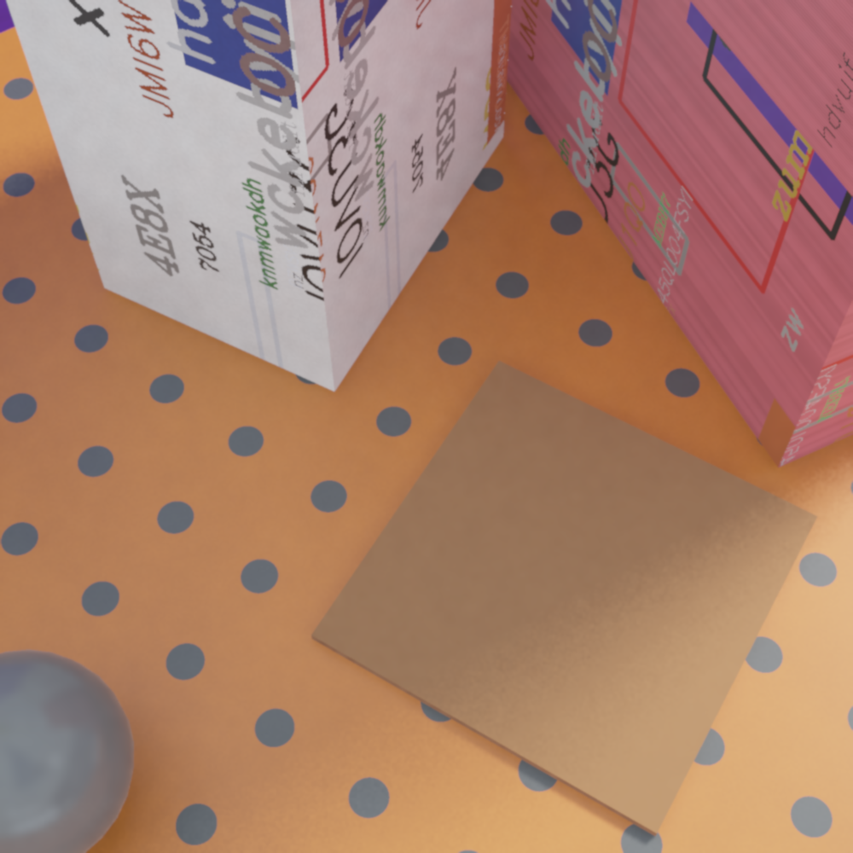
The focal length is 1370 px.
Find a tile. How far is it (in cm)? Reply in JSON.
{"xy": [571, 591], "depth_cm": 30.6}
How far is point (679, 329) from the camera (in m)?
0.34
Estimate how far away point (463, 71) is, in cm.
32.5
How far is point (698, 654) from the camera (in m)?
0.30
